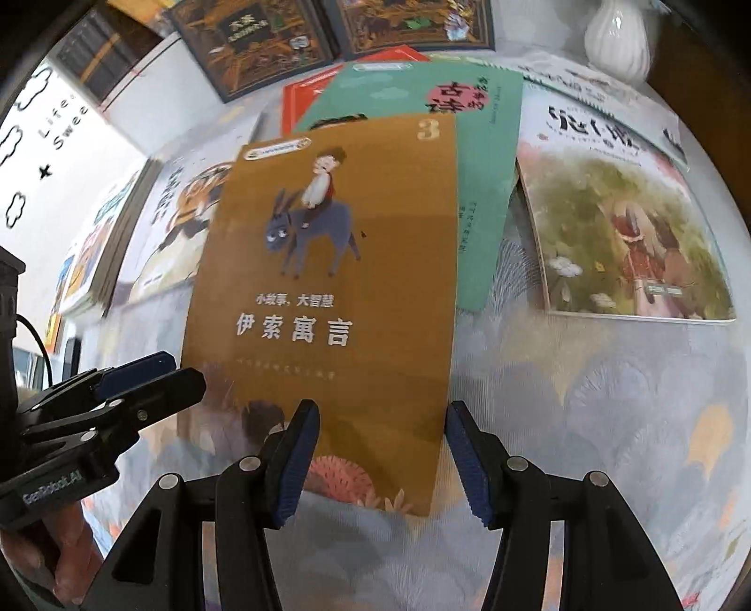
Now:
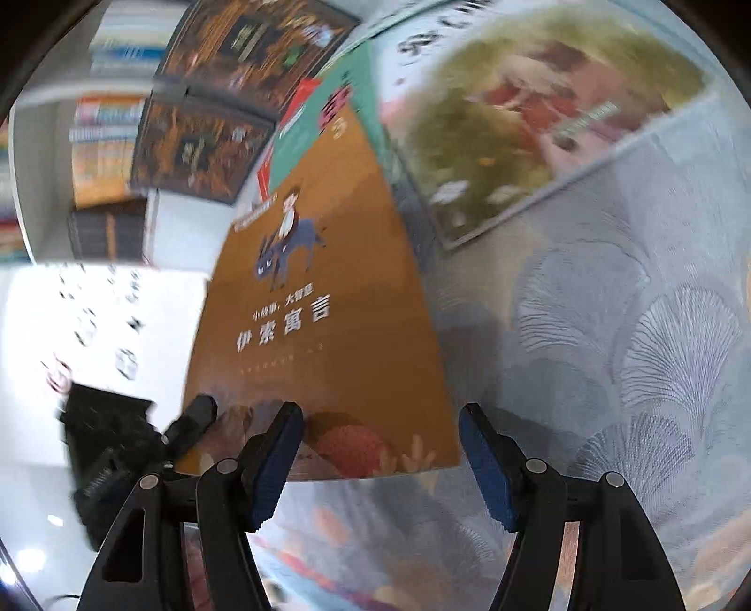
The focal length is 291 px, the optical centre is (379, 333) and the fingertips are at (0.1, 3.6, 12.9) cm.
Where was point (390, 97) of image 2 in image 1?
[530, 141]
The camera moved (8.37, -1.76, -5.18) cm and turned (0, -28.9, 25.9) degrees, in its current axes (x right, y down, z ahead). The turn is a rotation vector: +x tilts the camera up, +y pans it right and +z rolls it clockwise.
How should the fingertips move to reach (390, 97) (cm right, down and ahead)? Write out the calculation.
In image 1: (530, 141)
Lens distortion: too large to triangulate
Depth ~ 14.4 cm
Right of the camera ~ 0.7 cm
Down from the camera ~ -15.5 cm
Offset = (right, down, depth) - fingertips = (0.7, -15.5, 14.4) - (0.1, 3.6, 12.9) = (0.6, -19.1, 1.5) cm
Would the fingertips close on that exact spot? no
